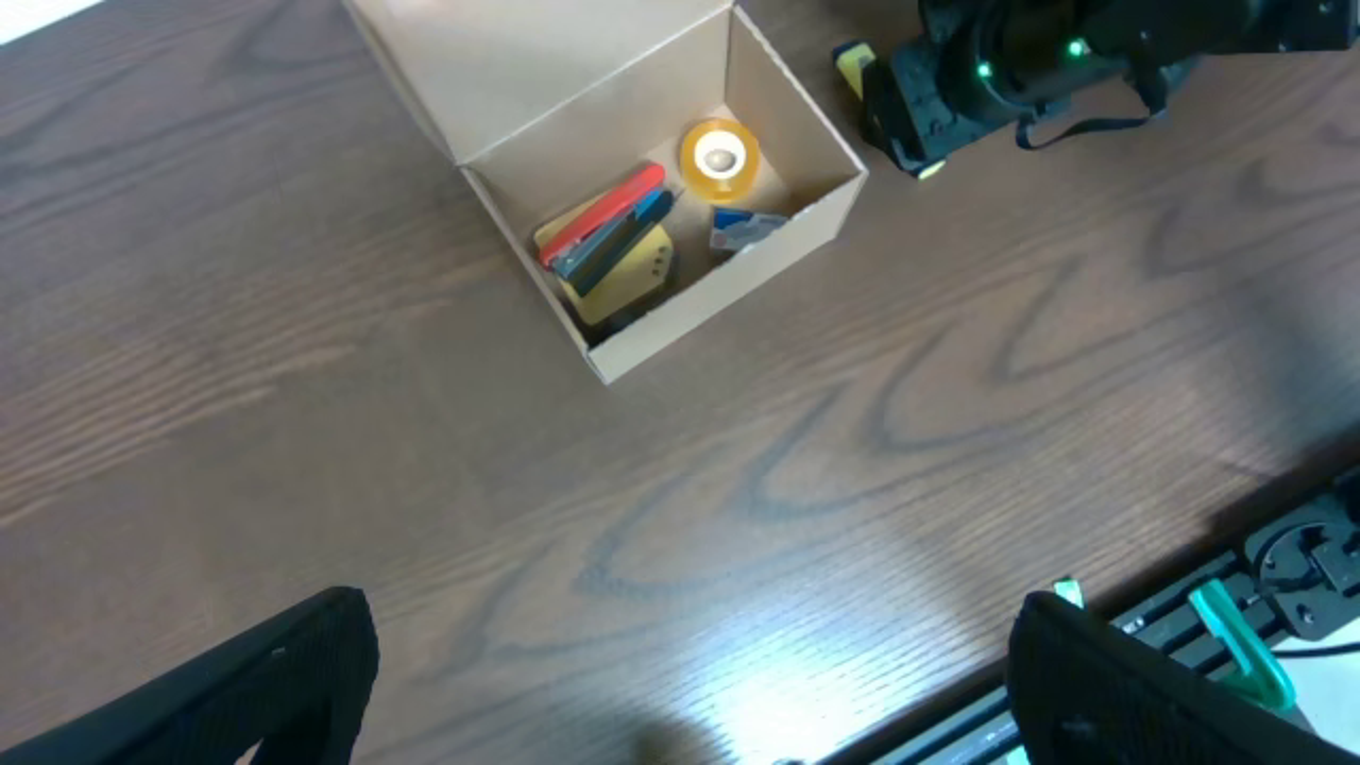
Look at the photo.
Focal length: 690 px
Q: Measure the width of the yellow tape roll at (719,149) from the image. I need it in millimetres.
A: Probably around 55mm.
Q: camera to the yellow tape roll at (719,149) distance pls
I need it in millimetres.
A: Depth: 489mm.
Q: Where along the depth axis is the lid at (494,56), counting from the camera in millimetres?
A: 412mm, roughly.
